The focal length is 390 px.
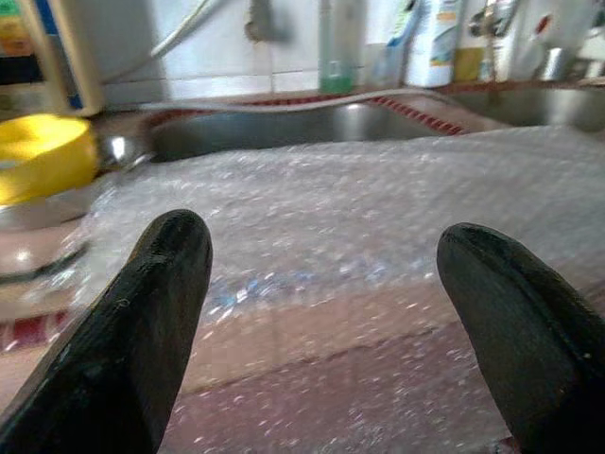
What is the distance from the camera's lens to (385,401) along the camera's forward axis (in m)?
0.335

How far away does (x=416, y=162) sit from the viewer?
1.094ft

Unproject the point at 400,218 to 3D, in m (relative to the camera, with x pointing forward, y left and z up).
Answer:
(0.267, -0.066, 0.005)

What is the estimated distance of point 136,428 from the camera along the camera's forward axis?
0.204ft

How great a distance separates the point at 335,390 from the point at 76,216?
251 millimetres

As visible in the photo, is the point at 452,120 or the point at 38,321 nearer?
the point at 38,321

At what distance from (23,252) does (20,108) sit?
323 millimetres

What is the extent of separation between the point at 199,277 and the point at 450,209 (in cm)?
22.9

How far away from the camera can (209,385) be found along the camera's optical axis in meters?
0.255

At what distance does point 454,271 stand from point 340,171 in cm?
23.3

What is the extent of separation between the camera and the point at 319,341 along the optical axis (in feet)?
0.847

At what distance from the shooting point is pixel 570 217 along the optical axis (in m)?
0.288

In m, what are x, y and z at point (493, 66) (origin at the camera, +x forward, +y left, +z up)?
(0.815, -0.405, 0.344)

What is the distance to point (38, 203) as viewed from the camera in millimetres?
274

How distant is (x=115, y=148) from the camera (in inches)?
14.39

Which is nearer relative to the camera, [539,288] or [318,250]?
[539,288]

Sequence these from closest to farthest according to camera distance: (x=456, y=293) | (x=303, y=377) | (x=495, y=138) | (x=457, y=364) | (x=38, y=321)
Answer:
1. (x=456, y=293)
2. (x=38, y=321)
3. (x=303, y=377)
4. (x=457, y=364)
5. (x=495, y=138)

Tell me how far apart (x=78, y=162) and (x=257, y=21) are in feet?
1.626

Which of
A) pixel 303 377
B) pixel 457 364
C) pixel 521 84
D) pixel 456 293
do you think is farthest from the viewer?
pixel 521 84

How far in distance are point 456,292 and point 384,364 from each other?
0.727ft

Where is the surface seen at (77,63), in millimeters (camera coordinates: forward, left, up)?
(493, 300, 212)

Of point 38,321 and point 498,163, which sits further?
point 498,163

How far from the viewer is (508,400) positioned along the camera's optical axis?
0.076m
